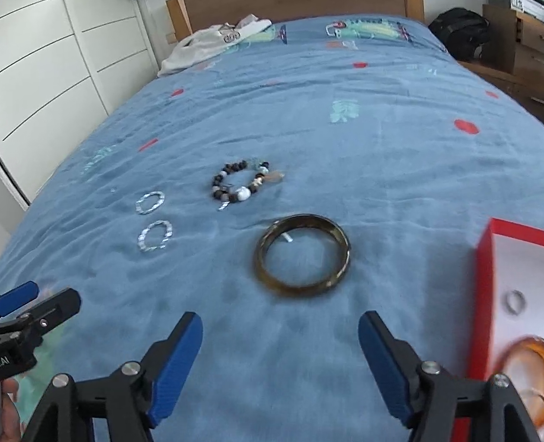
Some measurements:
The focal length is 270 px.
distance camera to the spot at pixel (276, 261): 20.8 cm
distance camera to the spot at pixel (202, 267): 22.4 cm
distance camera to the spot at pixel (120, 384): 6.1 cm
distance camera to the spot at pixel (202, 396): 14.7 cm
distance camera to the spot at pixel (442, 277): 16.5 cm
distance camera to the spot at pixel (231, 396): 14.4 cm
